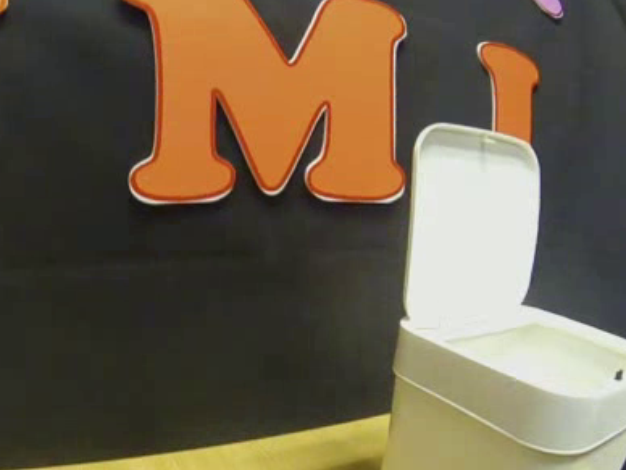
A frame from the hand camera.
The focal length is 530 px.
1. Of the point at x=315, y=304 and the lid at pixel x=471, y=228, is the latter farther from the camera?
no
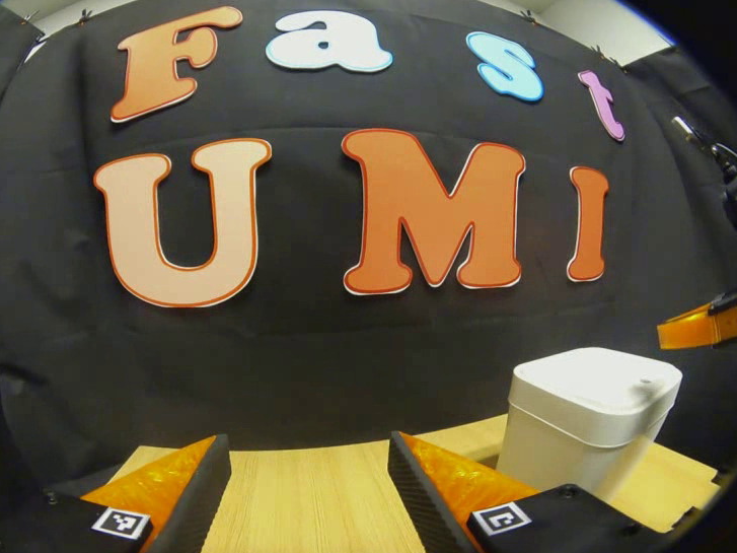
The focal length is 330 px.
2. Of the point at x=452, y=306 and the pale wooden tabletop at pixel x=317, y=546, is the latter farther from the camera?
no
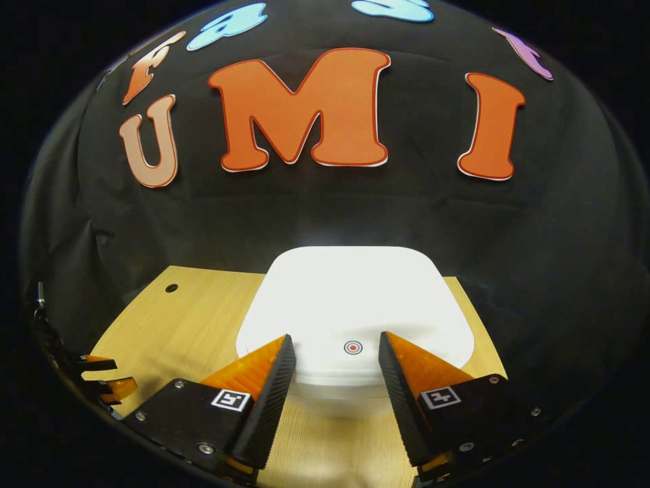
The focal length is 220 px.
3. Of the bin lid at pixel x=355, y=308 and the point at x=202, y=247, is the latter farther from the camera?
yes
